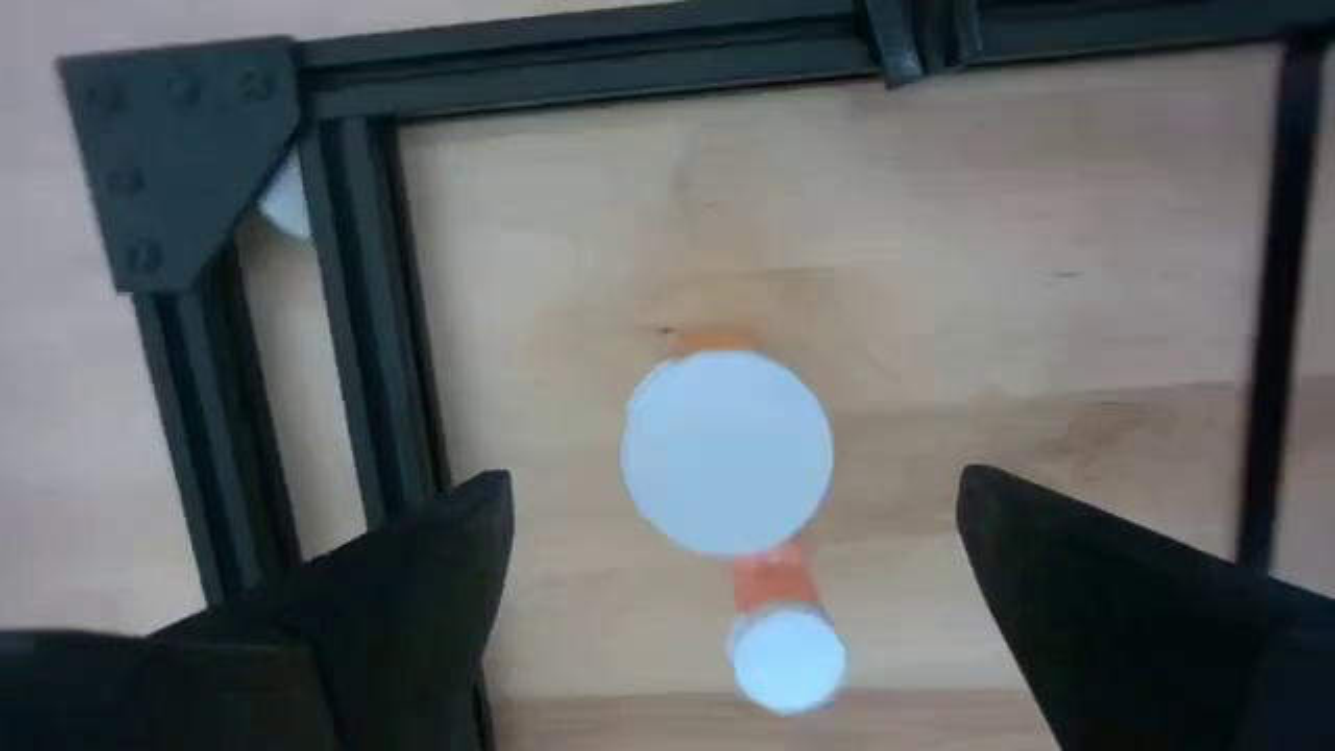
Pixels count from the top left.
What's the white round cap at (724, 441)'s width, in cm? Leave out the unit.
4.3

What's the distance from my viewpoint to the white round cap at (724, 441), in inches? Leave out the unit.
5.5

